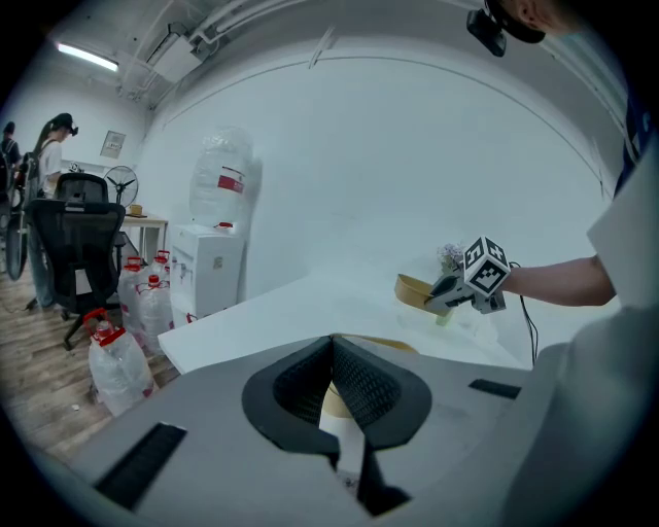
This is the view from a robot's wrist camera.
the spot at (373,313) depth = 487 mm
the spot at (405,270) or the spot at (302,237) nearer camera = the spot at (405,270)
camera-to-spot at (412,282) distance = 437 mm
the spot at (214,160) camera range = 541 mm
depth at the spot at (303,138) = 676 mm
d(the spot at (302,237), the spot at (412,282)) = 505 mm
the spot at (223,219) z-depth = 685 mm
